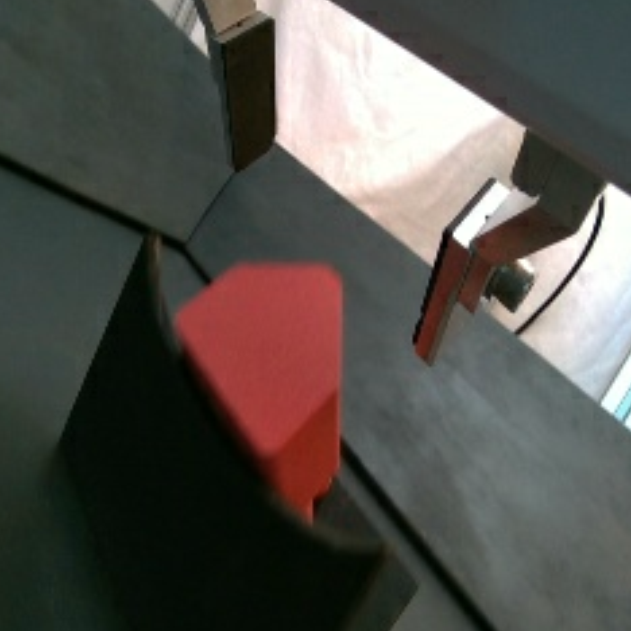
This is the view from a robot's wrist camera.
**Along the viewing direction, how far away is pixel (467, 427)? A rough figure will do.**
~36 centimetres

**how far away is pixel (613, 281) from the camera in this shot
A rough figure will do.**
~47 centimetres

**Compute the depth of pixel (562, 511) in camera coordinates. A rough figure will do.**
~32 centimetres

**Let me know the depth of pixel (14, 349). A rough figure will do.**
~19 centimetres

**Compared to pixel (1, 322), how much farther from the lens is pixel (573, 241)? A rough figure will do.**
~31 centimetres

